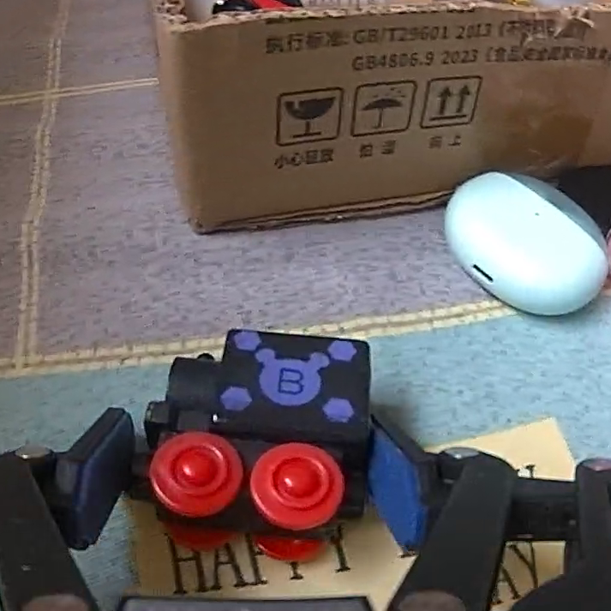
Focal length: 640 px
I'm curious how wide the black toy train block at (257, 437) is. Roughly is fine.
2 inches
How far do you reckon the box at (295, 112) is from the black toy train block at (257, 437)?
A. 17 inches
B. 8 inches
C. 4 inches
C
How far back from the lens is the box?
A. 7 inches
B. 14 inches
C. 27 inches
D. 4 inches
A
